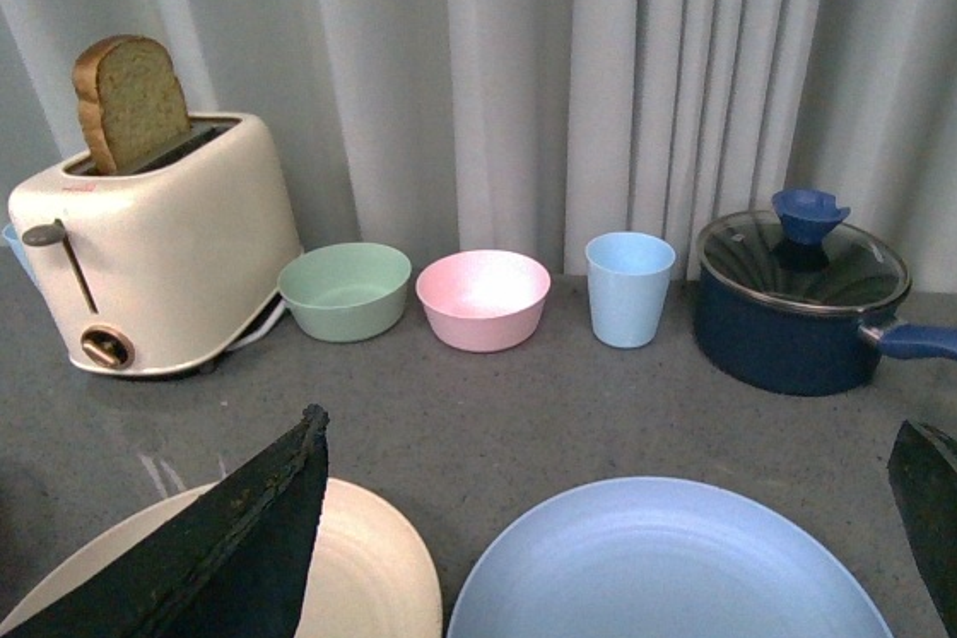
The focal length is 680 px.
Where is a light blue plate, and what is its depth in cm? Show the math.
Location: (675, 596)
Opposite edges: (463, 583), (860, 583)
Size in pixels = 860 - 463 = 397 px
True size ≈ 21.2 cm
Depth = focal length * true size / size in pixels = 680 * 21.2 / 397 = 36.3 cm
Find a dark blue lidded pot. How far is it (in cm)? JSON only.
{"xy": [804, 298], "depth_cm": 49.9}
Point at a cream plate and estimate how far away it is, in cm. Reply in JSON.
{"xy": [368, 596], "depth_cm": 37.3}
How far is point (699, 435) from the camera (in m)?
0.495
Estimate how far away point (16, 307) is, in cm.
63.5
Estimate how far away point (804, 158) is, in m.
0.650
